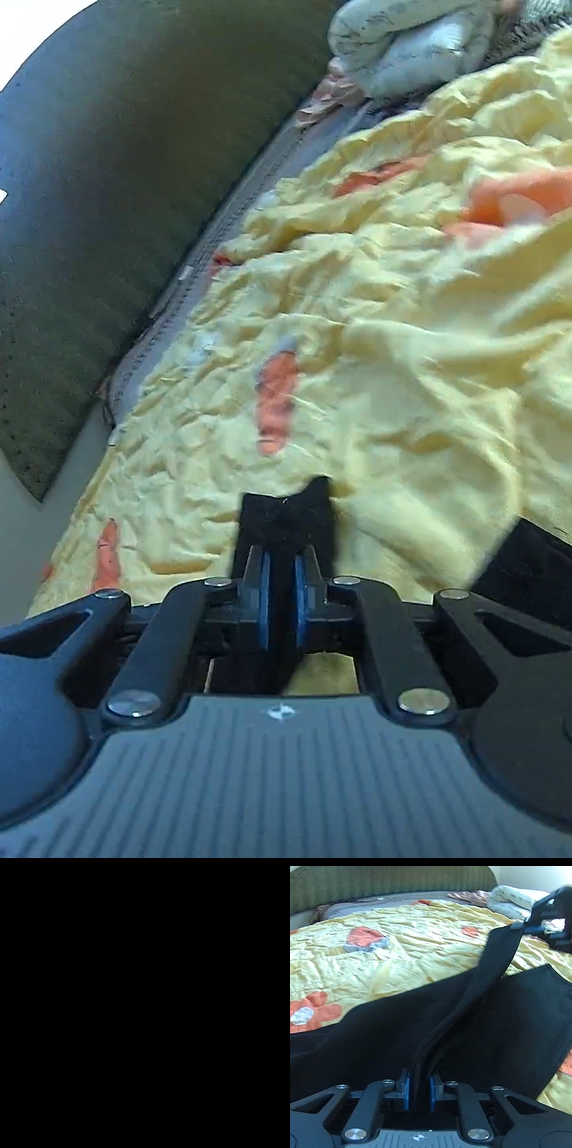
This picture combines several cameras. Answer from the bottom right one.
Looking through the camera, the green headboard near (380, 874) is about one thousand two hundred sixty-five millimetres away.
The z-distance from the camera to the black pants near (370, 1038) is one hundred eighty-one millimetres.
Of pixel (398, 1030) and pixel (349, 918), the one nearer the lens is pixel (398, 1030).
